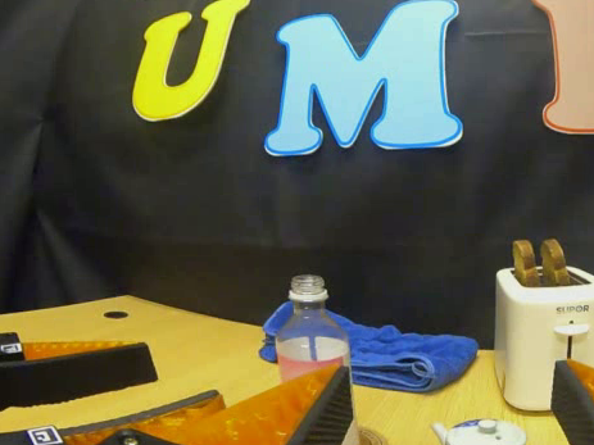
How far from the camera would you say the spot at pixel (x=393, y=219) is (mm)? 635mm
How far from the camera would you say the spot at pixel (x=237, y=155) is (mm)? 748mm
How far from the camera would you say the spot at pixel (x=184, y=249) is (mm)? 811mm
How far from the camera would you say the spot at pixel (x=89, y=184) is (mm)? 938mm
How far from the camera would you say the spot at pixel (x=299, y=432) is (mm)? 102mm
